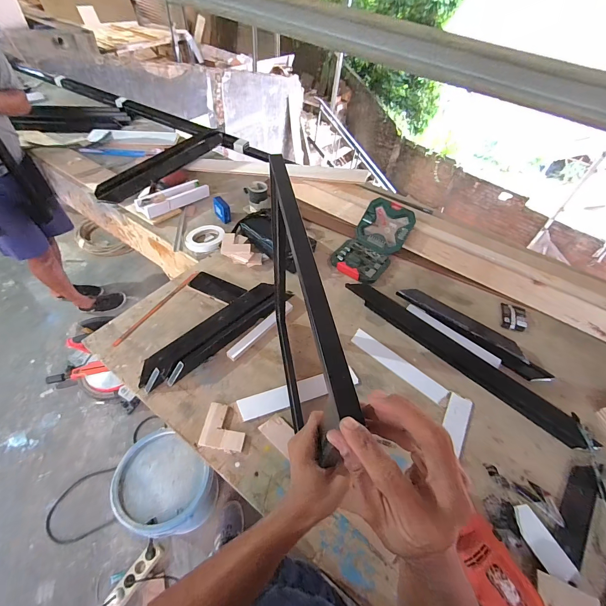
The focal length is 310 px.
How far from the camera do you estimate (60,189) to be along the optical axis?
4.301ft

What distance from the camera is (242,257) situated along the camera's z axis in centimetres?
94.2

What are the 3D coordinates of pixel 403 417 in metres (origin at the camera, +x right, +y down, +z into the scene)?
(0.070, 0.080, 0.217)

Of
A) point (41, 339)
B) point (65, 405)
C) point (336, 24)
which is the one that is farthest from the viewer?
point (41, 339)

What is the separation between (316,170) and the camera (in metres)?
1.289

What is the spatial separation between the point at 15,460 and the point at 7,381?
0.380 metres

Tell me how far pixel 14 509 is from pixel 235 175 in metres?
1.552

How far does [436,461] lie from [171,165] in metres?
1.410

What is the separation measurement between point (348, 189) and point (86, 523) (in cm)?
160.6

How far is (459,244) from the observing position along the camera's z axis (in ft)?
3.298

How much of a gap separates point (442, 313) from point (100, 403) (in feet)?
4.928

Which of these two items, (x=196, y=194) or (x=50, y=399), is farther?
(x=50, y=399)

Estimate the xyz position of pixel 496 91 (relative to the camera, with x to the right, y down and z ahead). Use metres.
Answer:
(0.411, -0.450, 0.661)

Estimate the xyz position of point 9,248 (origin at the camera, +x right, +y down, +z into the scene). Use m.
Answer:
(-1.279, -0.238, 1.348)

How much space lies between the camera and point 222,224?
1.145 metres

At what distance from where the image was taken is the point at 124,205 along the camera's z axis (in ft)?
3.690

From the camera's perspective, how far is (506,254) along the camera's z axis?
971 millimetres

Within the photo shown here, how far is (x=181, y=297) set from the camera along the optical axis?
866mm

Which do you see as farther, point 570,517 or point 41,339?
point 41,339

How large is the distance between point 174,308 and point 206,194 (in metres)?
0.565

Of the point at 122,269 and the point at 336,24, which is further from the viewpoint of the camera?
the point at 122,269

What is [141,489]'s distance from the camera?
976 millimetres

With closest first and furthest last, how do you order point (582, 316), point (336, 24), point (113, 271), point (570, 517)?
point (570, 517) → point (336, 24) → point (582, 316) → point (113, 271)
